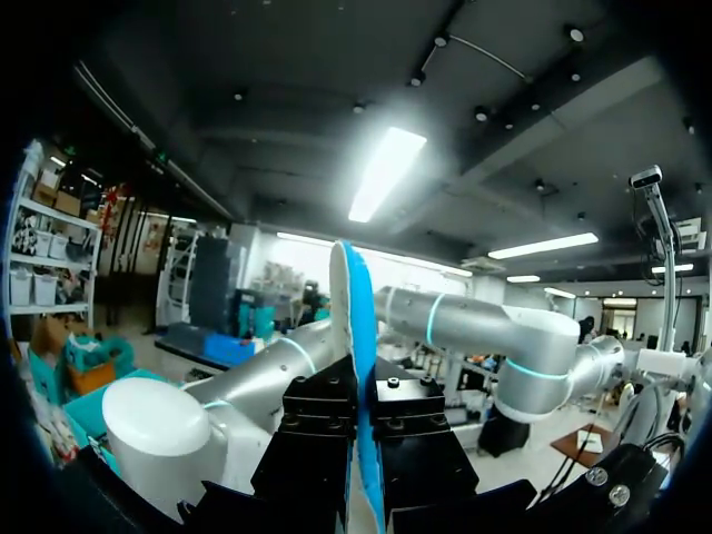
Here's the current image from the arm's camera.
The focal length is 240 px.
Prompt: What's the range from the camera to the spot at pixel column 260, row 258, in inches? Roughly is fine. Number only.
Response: 188

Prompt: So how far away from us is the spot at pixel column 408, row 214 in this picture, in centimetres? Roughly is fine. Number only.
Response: 360

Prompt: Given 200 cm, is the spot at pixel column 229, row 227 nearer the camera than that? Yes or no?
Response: No

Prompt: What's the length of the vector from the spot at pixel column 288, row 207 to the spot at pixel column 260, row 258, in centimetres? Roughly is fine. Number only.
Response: 126

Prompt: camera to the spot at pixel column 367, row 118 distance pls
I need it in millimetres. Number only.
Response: 2084

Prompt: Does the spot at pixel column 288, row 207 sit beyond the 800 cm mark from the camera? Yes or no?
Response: No

